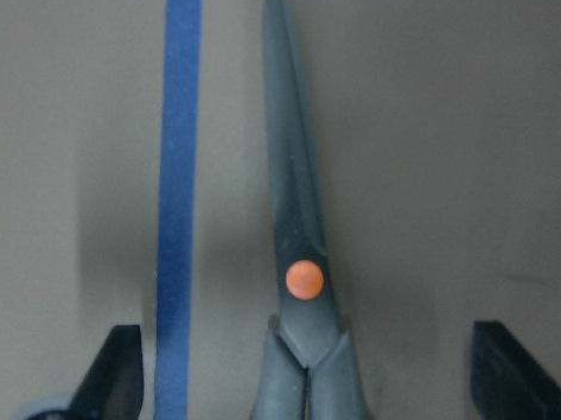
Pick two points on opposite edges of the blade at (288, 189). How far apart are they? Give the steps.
Real size ≈ 9.8 cm
Edge pixels: (263, 9), (314, 364)
Size in pixels = √((314 - 263)² + (364 - 9)²) = 359 px
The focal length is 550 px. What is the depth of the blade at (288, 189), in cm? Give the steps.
Depth = focal length × real size / size in pixels = 550 × 9.8 / 359 = 15.0 cm
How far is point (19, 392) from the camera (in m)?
0.17
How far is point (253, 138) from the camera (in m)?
0.15
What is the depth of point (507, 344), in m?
0.13
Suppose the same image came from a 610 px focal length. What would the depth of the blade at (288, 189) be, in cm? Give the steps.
Depth = focal length × real size / size in pixels = 610 × 9.8 / 359 = 16.7 cm
